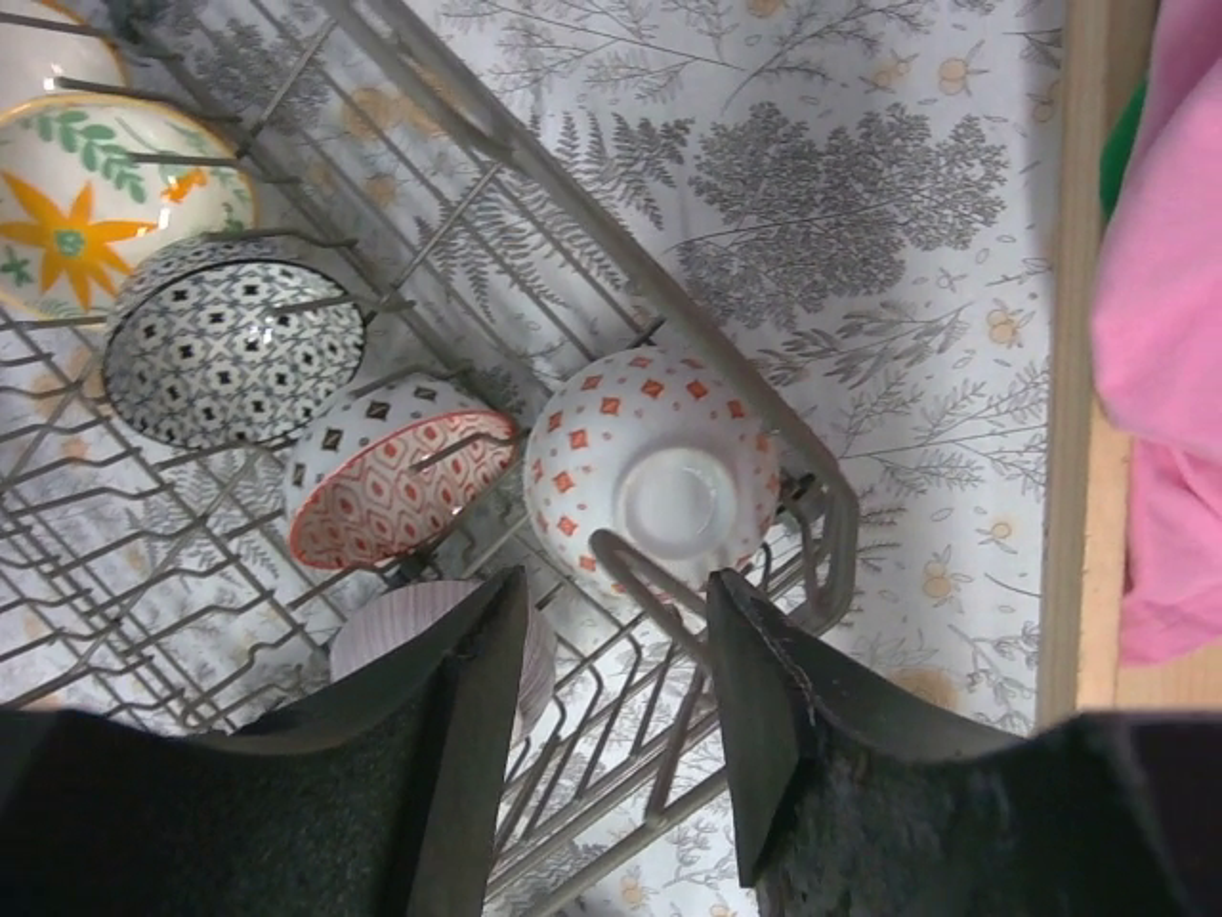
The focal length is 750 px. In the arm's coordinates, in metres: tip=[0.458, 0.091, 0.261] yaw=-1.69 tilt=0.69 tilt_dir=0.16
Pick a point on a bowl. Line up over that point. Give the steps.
Bowl: pixel (646, 449)
Where the gripper would land: (704, 433)
Gap right in the picture ≈ -0.021 m
Gap up in the picture ≈ -0.006 m
Picture right, in the arm's axes = (cos(yaw), sin(yaw)) = (cos(-1.69), sin(-1.69)) = (-0.119, -0.993)
Picture up, in the arm's axes = (-sin(yaw), cos(yaw)) = (0.993, -0.119)
Move = gap right × picture right + gap up × picture up = -0.021 × (-0.119, -0.993) + (-0.006) × (0.993, -0.119) = (-0.003, 0.022) m
Target = tip + move = (0.458, 0.091) + (-0.003, 0.022) = (0.455, 0.113) m
Distance to move = √((-0.003)² + 0.022²) = 0.022 m
Lined up to begin with (within 0.02 m)? 0.022 ≥ 0.02, so no
